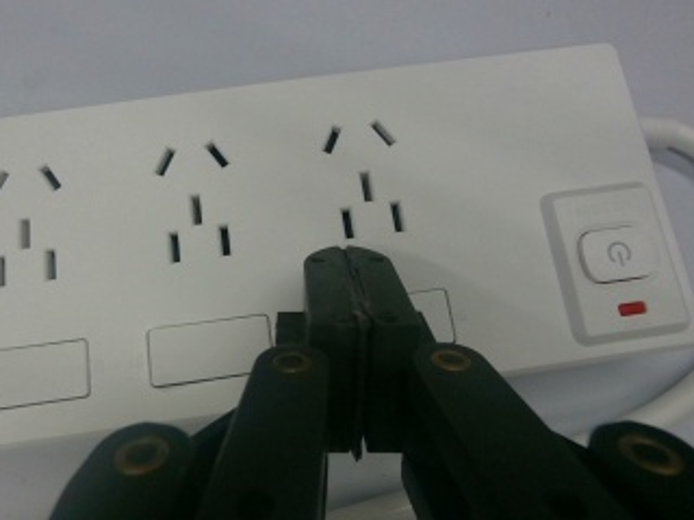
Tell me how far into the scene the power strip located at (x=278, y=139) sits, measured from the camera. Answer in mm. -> 123mm or so.
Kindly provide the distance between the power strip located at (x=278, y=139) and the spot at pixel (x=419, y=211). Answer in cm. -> Around 4.1cm, point to point.
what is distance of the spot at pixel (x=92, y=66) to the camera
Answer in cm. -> I'd estimate 14.9cm.
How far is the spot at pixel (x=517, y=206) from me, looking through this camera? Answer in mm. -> Somewhere near 124mm.
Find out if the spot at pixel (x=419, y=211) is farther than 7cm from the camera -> Yes.
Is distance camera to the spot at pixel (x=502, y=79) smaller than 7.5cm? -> No.
